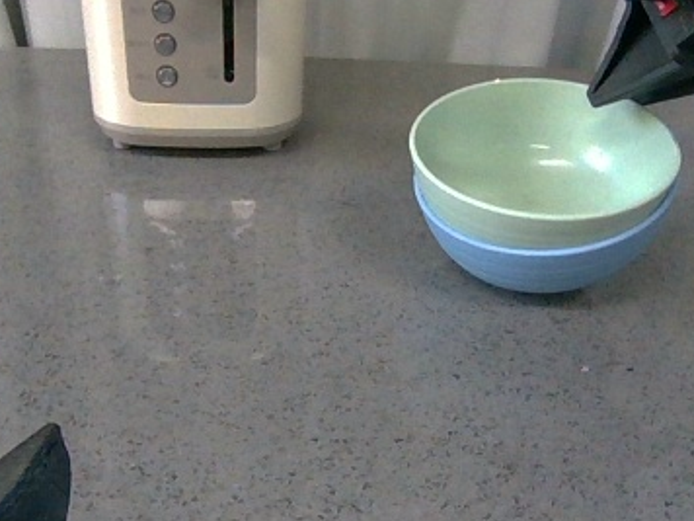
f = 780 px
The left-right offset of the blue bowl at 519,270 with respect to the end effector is ten centimetres to the right.
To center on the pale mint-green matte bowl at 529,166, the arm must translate right.
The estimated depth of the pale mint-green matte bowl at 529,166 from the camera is forty-eight centimetres.
